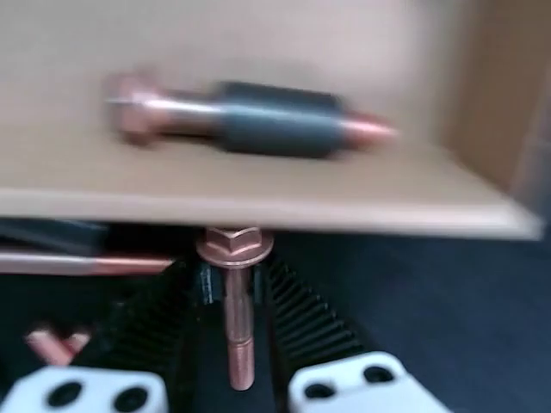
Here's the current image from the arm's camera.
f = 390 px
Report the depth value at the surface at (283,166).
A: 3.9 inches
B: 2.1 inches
A
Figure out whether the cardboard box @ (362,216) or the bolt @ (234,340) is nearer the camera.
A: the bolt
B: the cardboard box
B
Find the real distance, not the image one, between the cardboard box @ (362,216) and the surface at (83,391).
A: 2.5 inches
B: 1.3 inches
A
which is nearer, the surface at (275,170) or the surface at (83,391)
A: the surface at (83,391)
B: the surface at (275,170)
A
